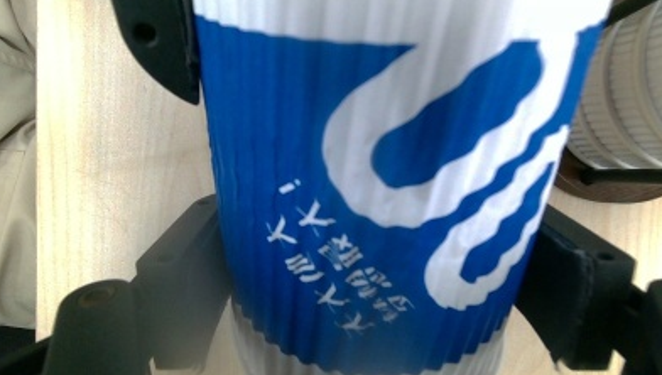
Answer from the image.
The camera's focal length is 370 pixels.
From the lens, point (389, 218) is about 4.4 cm away.
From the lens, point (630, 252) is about 19.7 cm away.
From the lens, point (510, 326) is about 19.2 cm away.
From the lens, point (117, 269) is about 17.5 cm away.
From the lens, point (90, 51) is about 17.2 cm away.
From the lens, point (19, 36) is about 23.8 cm away.
